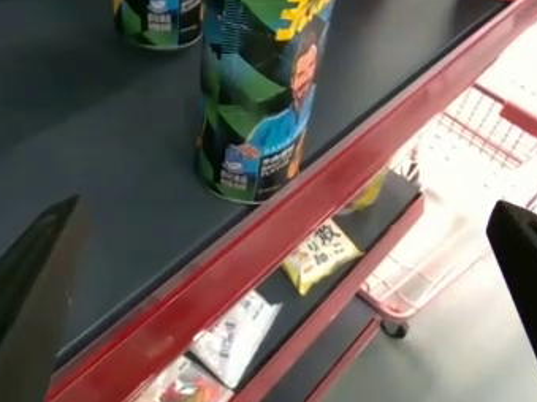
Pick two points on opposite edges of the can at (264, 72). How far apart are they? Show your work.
Real size ≈ 6.1 cm
Opposite edges: (202, 69), (314, 75)
Size in pixels = √((314 - 202)² + (75 - 69)²) = 112 px
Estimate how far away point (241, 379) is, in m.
0.690
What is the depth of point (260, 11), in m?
0.245
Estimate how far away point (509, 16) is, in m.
0.519
